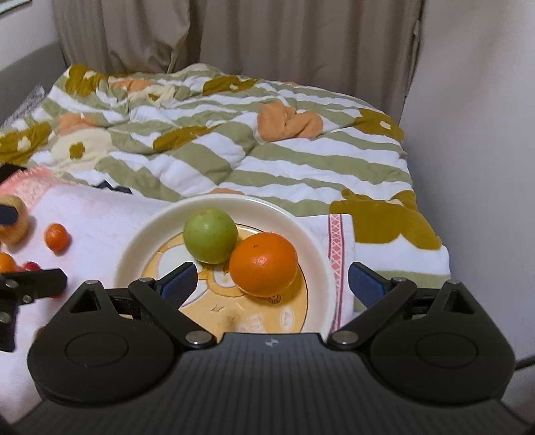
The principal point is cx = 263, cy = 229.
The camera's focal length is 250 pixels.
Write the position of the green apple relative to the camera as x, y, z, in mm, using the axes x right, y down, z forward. -53, 23, 217
